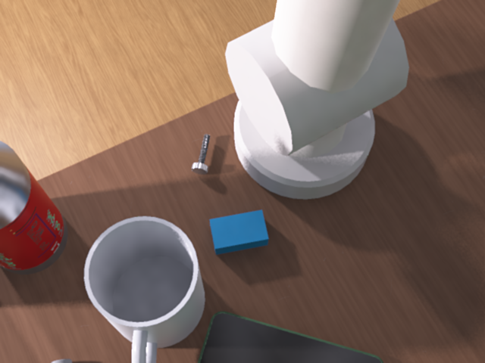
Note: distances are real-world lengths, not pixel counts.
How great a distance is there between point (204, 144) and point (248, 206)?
69 mm

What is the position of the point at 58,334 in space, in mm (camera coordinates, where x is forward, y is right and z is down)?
(529, -150, 125)

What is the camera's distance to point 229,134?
601mm

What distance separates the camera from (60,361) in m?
0.51

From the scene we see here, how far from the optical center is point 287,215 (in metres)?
0.57

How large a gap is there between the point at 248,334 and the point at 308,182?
135 millimetres

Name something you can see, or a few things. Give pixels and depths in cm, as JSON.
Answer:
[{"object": "bolt", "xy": [202, 156], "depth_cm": 58.1}]

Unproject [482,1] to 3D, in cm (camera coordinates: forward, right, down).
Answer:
(66.2, 24.5, -18.5)

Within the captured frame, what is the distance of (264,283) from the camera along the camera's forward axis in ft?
1.79

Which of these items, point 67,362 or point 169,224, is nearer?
point 169,224

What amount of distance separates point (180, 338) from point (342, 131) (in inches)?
8.48

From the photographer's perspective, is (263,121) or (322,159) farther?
(322,159)

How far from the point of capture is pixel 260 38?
45.5 cm

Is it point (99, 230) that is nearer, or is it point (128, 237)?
point (128, 237)

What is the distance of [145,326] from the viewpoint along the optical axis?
0.44 metres

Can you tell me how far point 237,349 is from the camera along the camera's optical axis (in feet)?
1.70

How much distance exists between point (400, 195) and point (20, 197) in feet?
1.06

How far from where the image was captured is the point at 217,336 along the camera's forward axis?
0.52 meters
